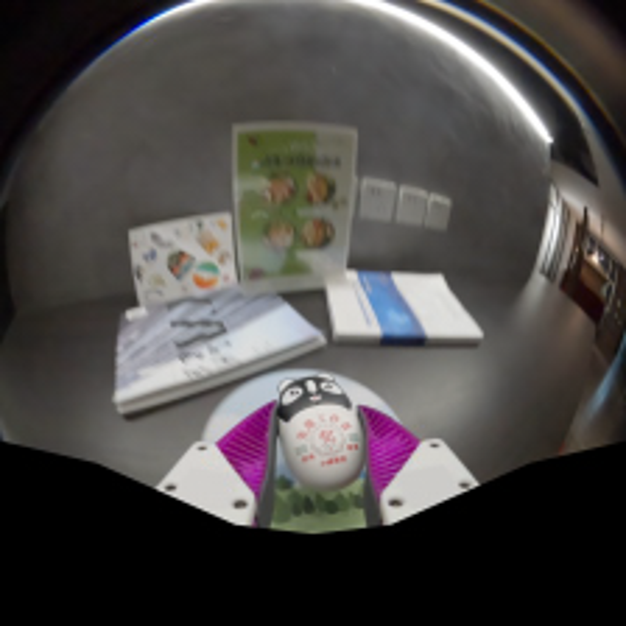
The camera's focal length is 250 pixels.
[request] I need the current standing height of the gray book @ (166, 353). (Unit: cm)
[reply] It stands 2.3 centimeters high.
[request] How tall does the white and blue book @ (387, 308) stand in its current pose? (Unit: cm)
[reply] It stands 2.8 centimeters high.
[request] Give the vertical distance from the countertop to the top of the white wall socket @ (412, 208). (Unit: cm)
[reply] Its top is 22.9 centimeters up.
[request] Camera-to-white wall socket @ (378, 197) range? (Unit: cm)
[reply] It's roughly 50.5 centimeters from the lens.
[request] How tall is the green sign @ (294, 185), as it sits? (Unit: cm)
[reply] It stands 31.4 centimeters high.
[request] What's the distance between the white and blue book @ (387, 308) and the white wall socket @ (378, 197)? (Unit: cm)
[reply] roughly 26.9 centimeters
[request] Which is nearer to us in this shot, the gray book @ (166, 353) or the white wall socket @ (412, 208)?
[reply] Closer: the gray book
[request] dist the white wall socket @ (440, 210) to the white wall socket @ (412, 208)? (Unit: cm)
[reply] 10.2 centimeters
